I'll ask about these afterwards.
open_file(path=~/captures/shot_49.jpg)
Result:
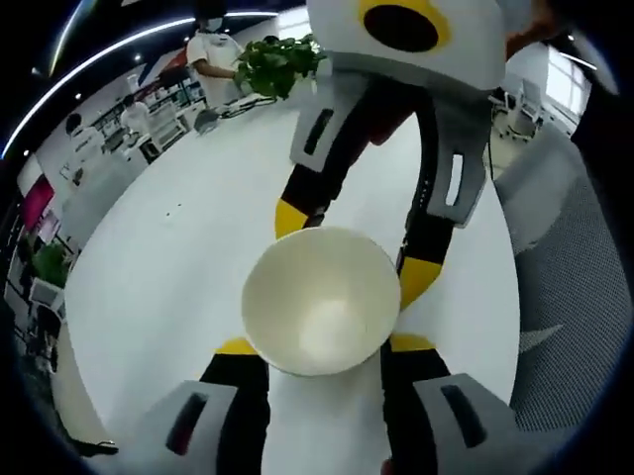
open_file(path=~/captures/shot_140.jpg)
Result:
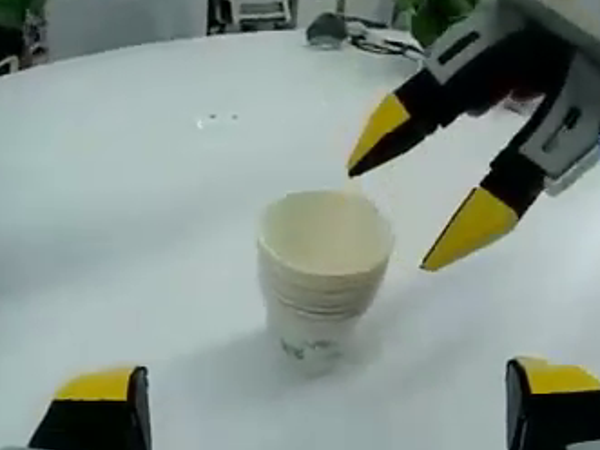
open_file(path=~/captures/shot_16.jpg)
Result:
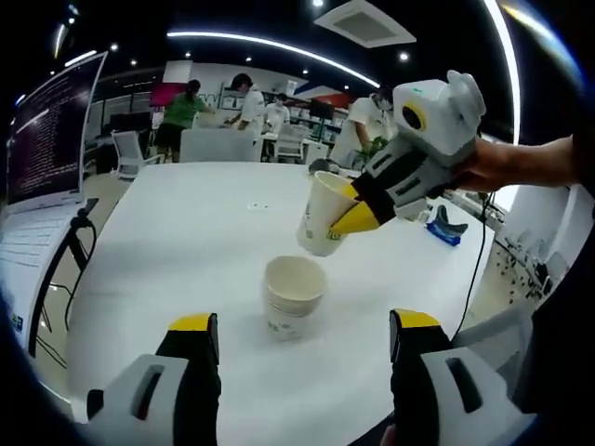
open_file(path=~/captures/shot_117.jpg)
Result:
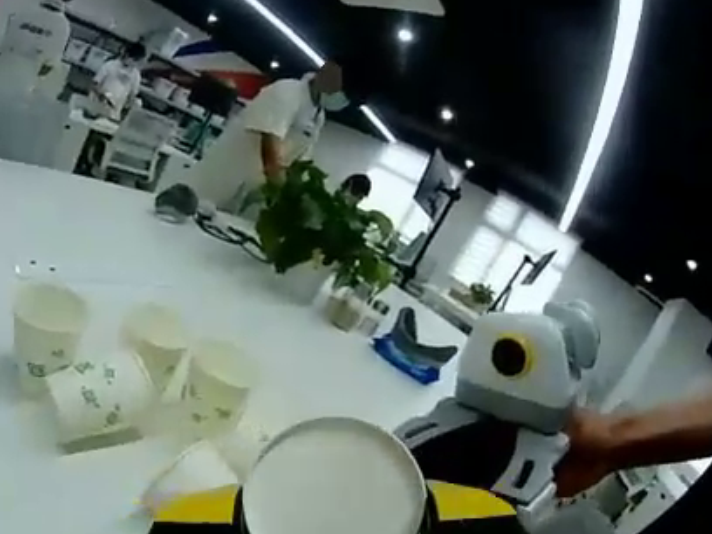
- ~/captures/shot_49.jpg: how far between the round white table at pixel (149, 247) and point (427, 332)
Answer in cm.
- 49.0 cm.
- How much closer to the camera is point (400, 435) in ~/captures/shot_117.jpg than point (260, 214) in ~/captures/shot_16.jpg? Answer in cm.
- 37.9 cm.
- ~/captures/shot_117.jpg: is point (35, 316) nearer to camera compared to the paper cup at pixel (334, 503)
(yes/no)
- No.
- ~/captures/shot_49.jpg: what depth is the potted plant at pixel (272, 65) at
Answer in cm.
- 47.6 cm.
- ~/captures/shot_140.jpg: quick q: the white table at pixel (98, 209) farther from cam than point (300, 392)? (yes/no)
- Yes.
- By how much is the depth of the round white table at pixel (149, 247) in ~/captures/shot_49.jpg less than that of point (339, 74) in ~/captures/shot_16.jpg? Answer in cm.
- 401.6 cm.
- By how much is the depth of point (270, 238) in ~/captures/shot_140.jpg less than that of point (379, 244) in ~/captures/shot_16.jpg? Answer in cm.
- 33.7 cm.
